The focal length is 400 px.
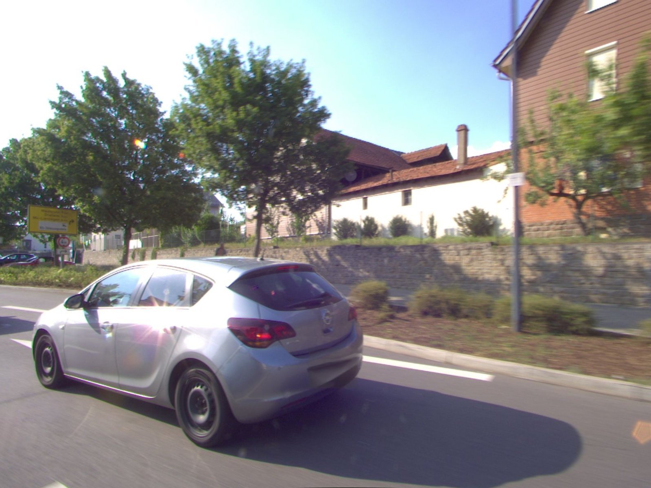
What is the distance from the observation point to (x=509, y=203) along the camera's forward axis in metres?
15.6

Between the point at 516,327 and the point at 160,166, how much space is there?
1546 centimetres

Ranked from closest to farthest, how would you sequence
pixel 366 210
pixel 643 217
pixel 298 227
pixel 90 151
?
pixel 643 217 < pixel 90 151 < pixel 366 210 < pixel 298 227

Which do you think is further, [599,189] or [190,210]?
[190,210]

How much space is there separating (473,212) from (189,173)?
1249 cm

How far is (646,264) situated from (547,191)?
348 cm

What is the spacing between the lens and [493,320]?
23.3 feet

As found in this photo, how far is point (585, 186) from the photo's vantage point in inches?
479

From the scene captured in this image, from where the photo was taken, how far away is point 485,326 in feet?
23.0

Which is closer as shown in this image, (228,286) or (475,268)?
(228,286)

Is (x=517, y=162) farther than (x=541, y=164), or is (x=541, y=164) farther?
(x=541, y=164)

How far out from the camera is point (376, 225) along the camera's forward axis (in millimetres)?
20668

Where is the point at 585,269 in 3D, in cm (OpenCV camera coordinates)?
(718, 67, 1067)

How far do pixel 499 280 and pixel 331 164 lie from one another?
21.2 feet

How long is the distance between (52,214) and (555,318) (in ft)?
81.0

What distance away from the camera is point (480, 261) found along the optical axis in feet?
42.8

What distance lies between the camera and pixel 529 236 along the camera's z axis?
14657 mm

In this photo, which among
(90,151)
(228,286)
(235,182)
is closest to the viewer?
(228,286)

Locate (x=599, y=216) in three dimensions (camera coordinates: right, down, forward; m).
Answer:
(9.25, -0.89, 13.02)

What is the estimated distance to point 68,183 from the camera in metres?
16.4

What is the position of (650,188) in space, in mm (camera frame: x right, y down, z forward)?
(10155, -1666, 11981)

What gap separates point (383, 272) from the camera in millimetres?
16314

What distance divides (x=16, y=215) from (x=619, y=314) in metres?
27.7
